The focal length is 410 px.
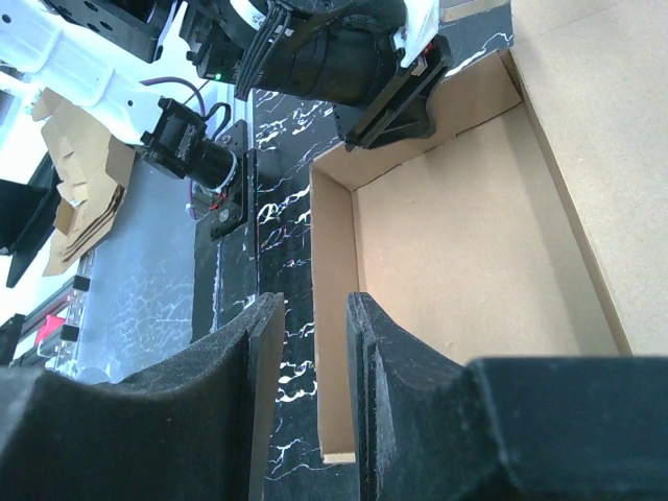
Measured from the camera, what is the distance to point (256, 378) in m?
0.094

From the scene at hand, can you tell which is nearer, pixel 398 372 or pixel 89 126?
pixel 398 372

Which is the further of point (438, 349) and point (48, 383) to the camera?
point (438, 349)

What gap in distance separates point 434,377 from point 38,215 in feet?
5.220

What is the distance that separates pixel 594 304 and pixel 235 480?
0.814ft

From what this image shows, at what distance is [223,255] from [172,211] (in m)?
0.210

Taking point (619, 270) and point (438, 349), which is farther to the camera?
point (438, 349)

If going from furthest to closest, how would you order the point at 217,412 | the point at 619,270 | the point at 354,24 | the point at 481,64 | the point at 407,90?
1. the point at 481,64
2. the point at 407,90
3. the point at 354,24
4. the point at 619,270
5. the point at 217,412

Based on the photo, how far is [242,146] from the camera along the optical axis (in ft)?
2.015

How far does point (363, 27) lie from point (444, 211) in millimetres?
160

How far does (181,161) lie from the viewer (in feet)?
1.694

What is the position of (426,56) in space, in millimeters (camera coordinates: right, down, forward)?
(56, -122, 252)

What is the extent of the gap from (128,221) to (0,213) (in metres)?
0.784

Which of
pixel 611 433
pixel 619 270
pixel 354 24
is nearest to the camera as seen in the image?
pixel 611 433

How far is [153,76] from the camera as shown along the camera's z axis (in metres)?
0.789

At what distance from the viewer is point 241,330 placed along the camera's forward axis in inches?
3.99

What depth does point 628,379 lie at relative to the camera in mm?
35

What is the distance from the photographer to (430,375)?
0.073 m

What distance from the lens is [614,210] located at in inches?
8.46

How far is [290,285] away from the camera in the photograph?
0.440 m

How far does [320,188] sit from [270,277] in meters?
0.133

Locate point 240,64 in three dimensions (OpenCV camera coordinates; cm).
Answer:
(-5.3, -10.6, 22.8)

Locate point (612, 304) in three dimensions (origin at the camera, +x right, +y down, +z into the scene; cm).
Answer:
(13.7, 2.5, 20.0)
